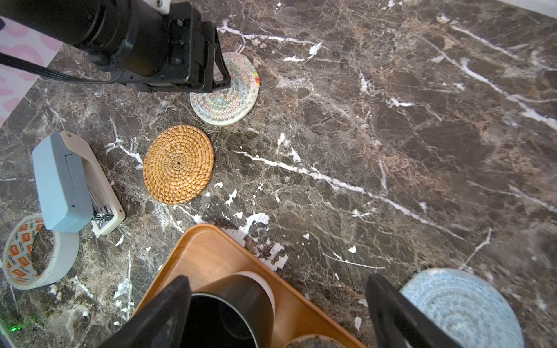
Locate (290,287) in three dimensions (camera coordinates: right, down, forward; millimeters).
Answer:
(15, 114, 210)

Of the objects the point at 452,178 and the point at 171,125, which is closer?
the point at 452,178

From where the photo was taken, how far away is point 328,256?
0.730 feet

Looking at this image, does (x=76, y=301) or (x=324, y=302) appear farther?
(x=76, y=301)

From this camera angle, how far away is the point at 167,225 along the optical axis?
0.26 m

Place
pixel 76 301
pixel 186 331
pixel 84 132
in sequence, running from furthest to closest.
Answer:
pixel 84 132 > pixel 76 301 > pixel 186 331

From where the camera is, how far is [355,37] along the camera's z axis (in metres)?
0.27

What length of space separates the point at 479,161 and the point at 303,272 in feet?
0.74

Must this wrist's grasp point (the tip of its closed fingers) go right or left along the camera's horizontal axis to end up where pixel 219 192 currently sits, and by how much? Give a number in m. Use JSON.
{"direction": "left", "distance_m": 0.074}

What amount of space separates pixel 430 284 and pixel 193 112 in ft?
1.14

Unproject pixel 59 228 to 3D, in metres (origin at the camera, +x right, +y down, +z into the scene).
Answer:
(-0.242, 0.056, 0.217)

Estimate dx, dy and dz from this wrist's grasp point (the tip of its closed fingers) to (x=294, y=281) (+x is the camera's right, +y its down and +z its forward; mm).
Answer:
(21, 64, 129)

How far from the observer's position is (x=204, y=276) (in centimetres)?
23.8

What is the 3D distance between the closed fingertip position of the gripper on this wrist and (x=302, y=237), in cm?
14.2

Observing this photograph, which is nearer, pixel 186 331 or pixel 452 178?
pixel 186 331

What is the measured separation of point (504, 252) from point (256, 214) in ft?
0.86

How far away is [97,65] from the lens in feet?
0.52

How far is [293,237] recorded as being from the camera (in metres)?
0.23

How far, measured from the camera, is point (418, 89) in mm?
242

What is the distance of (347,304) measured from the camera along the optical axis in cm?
21.1

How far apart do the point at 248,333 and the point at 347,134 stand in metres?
0.24

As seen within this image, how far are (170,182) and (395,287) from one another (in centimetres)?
29.7

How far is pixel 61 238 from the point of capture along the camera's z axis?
0.852 ft

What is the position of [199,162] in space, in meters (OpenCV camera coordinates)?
(-0.105, -0.015, 0.266)

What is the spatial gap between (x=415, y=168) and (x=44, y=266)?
512 mm

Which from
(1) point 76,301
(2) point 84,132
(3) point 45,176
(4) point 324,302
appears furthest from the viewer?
(2) point 84,132

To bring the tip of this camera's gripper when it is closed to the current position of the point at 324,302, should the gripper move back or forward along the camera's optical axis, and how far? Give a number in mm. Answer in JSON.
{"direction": "forward", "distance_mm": 120}
